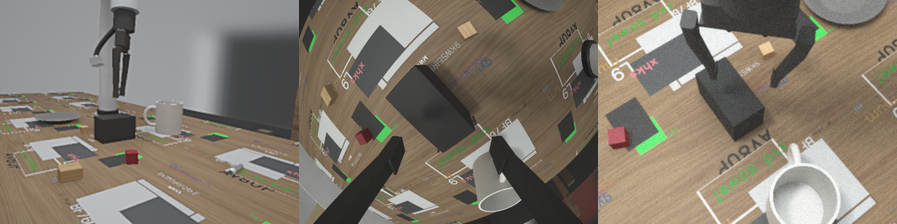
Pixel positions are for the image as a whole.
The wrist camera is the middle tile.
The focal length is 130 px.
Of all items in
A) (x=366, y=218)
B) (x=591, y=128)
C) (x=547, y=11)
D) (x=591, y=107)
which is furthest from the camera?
(x=366, y=218)

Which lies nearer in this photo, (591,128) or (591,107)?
(591,107)

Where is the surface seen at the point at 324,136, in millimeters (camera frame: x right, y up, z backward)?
(-366, -72, -240)

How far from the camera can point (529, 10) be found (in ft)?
0.432

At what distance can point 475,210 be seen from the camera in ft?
1.045

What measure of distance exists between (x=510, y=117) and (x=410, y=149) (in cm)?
19.3

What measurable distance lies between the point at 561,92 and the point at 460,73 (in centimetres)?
20.4

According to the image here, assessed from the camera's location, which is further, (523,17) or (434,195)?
(434,195)

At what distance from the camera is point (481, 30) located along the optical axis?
0.153 m

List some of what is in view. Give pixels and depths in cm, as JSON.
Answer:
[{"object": "box", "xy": [431, 107], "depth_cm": 13.2}, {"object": "block", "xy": [466, 31], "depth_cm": 13.9}, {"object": "mug", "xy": [492, 186], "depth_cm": 15.5}, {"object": "cube", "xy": [363, 137], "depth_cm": 20.0}, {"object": "battery", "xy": [386, 192], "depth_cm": 28.6}]

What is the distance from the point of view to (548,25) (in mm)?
136

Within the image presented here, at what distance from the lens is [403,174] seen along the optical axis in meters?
0.259

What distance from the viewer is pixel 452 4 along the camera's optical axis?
0.140m

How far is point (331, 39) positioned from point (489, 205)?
450mm

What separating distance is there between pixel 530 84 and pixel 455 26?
0.495ft

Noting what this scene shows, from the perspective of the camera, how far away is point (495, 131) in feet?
0.690

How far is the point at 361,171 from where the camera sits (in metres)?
0.271

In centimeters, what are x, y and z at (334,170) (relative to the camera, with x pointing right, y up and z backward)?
(-42.2, -21.4, -29.5)
